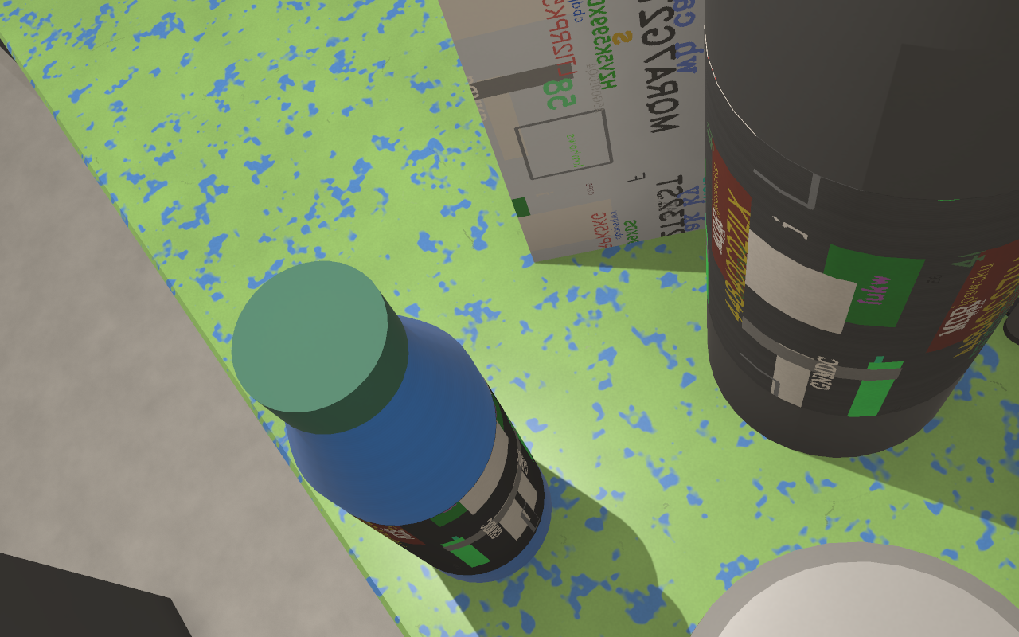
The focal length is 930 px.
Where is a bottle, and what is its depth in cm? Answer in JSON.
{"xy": [392, 421], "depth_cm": 18.1}
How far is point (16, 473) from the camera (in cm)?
120.5
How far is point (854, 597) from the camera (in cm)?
15.3
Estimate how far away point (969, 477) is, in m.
0.27
